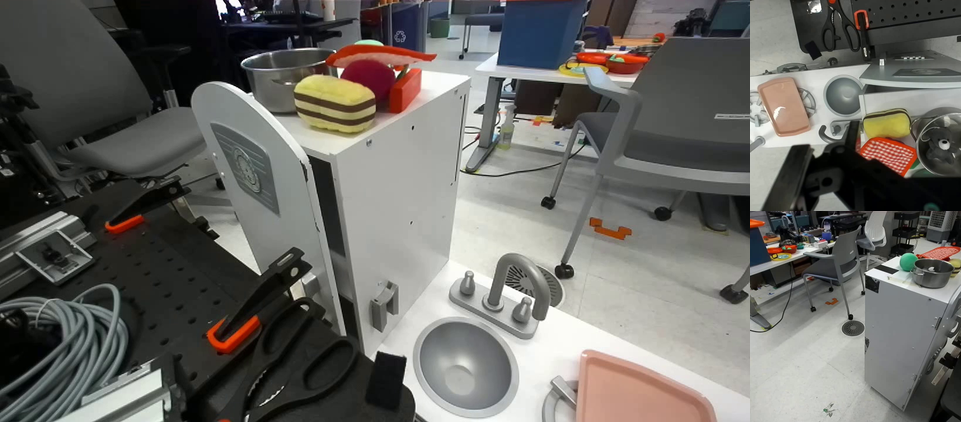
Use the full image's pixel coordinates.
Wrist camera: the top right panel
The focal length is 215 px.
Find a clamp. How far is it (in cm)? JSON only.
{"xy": [863, 35], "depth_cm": 47.3}
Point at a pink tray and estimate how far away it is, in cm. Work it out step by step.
Pixel: (789, 108)
Endpoints: (773, 79), (795, 135)
Size in the image = √((795 - 773)² + (135 - 79)²) = 60 px
Physical size ≈ 22.9 cm
Distance = focal length · physical size / size in the image = 215 · 22.9 / 60 = 82.1 cm
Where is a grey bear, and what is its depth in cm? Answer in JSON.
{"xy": [941, 144], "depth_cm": 38.0}
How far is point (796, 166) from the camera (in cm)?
9.6
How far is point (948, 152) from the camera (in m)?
0.39
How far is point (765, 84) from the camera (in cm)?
80.9
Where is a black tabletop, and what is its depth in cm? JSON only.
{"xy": [922, 29], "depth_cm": 48.3}
